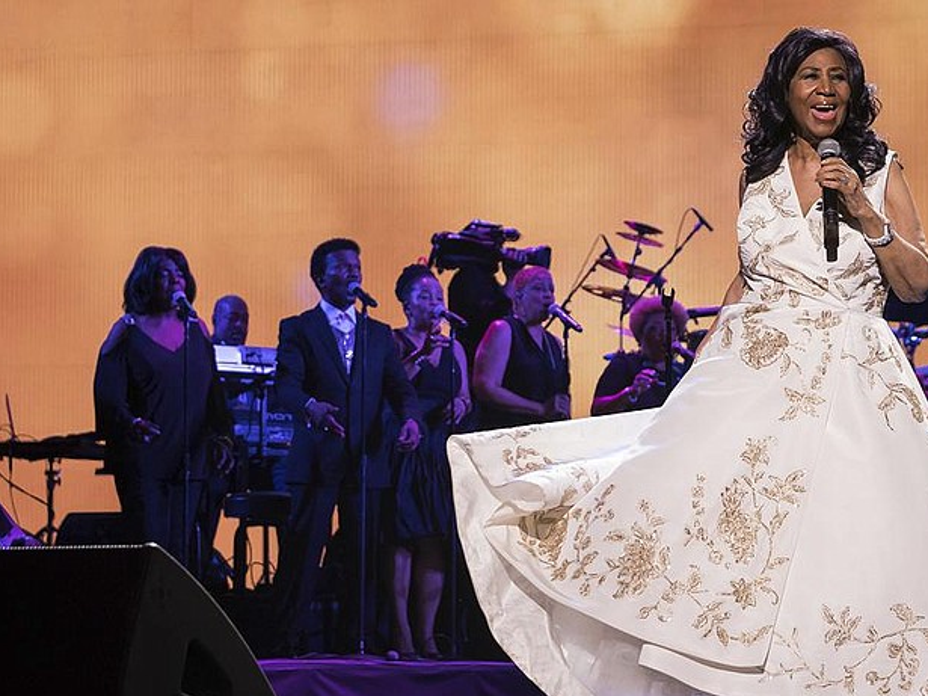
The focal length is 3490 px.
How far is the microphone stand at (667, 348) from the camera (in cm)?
1171.9
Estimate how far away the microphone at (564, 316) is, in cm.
1378.9
